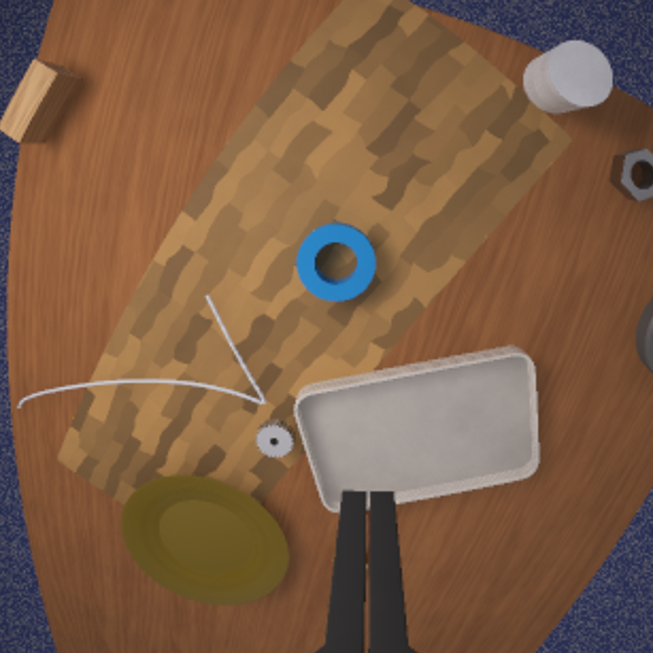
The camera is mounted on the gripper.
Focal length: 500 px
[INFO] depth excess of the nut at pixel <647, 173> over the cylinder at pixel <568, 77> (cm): 5.6
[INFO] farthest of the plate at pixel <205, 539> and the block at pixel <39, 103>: plate
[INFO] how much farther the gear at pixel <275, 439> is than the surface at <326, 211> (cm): 6.1
